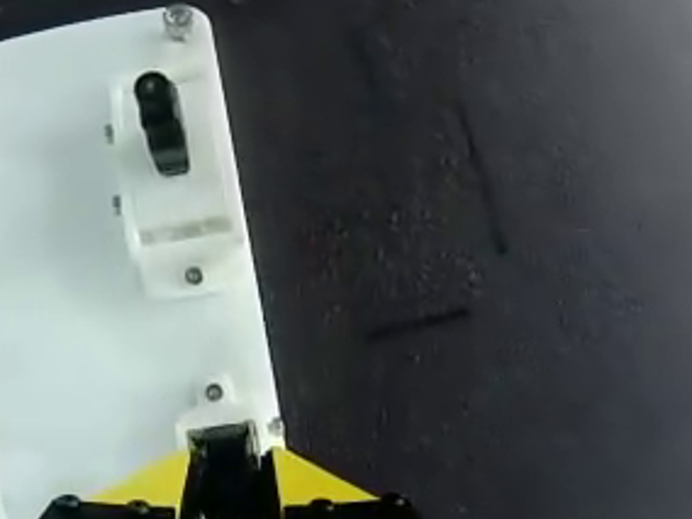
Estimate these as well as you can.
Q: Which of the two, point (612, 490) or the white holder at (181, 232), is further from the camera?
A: Point (612, 490)
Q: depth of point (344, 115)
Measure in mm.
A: 164 mm
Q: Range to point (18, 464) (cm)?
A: 11.8 cm
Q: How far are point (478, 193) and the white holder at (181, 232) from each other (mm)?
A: 102 mm
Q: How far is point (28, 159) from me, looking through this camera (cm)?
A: 12.9 cm
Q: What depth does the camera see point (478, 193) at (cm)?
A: 17.3 cm
